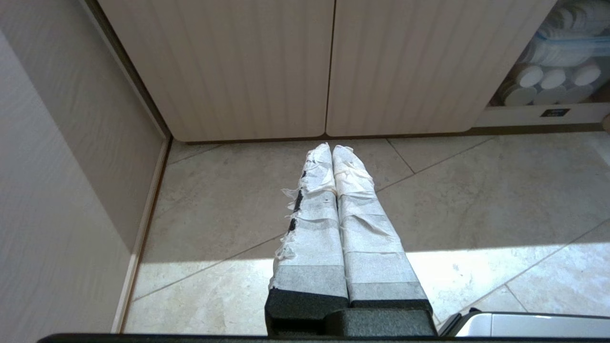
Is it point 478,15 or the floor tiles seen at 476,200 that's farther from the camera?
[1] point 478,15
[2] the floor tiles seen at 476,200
2

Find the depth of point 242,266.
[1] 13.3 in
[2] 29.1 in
2

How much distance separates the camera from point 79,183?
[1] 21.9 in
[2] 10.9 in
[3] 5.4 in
1

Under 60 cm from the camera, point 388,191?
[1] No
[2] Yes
1

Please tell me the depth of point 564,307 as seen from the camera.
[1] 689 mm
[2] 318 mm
1

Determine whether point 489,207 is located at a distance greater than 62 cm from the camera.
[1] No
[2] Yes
2

